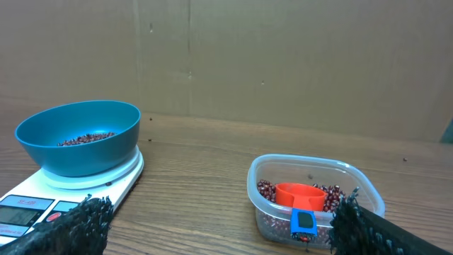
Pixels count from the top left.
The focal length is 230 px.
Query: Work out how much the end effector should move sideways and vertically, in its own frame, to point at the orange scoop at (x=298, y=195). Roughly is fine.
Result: Move 9 cm right and 12 cm down.
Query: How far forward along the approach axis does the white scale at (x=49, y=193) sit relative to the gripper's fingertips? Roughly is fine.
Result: Still 18 cm.
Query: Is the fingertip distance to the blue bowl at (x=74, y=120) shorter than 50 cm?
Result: yes
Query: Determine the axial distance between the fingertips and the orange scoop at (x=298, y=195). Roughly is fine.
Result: The orange scoop at (x=298, y=195) is 15 cm ahead.
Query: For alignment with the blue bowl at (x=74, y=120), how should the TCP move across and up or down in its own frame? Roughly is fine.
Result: Move 27 cm left and 9 cm down.
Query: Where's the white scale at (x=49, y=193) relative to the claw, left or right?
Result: My answer: left.
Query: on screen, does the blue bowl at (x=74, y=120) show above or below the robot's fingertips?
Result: The blue bowl at (x=74, y=120) appears above the robot's fingertips in the picture.
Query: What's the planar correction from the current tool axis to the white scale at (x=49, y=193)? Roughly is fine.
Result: Move 24 cm left and 15 cm down.
